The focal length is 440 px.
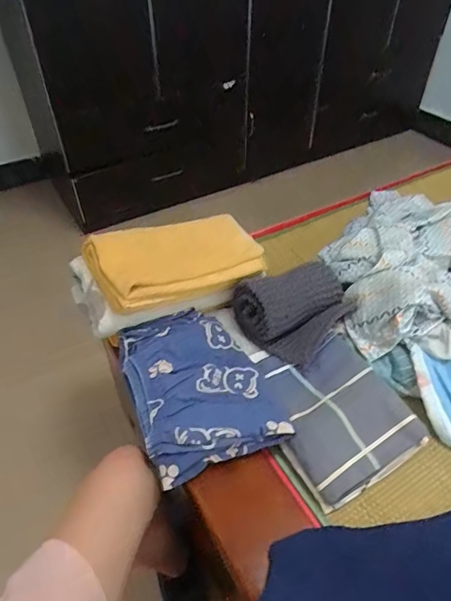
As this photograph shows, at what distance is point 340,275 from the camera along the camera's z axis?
33.53 inches

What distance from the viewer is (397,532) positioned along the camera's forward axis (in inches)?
22.43

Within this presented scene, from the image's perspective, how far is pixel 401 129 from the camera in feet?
7.927

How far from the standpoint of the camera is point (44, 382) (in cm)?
147.6

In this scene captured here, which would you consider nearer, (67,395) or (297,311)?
(297,311)

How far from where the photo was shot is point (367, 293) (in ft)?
2.576

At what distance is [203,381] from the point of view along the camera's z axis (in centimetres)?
68.2

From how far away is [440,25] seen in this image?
6.690 feet

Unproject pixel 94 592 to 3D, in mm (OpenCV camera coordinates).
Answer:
(-142, 316, 474)

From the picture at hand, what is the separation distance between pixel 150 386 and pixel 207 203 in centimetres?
161.4

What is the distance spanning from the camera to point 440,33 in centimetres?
206.9

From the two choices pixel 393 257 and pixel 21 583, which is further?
pixel 393 257

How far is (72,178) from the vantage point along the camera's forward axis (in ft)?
5.261

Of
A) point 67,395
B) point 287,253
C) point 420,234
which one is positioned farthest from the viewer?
point 67,395

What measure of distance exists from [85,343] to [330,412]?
909mm

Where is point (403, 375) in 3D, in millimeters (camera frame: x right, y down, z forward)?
(299, 125, 733)

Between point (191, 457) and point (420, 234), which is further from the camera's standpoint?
point (420, 234)

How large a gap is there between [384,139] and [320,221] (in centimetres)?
163.8

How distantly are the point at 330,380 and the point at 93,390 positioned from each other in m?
0.883

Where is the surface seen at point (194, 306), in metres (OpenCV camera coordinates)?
(-0.056, 0.010, 0.784)

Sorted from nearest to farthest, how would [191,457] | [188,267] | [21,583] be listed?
[21,583] < [191,457] < [188,267]

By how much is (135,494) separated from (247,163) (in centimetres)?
170.2

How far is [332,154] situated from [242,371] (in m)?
2.052
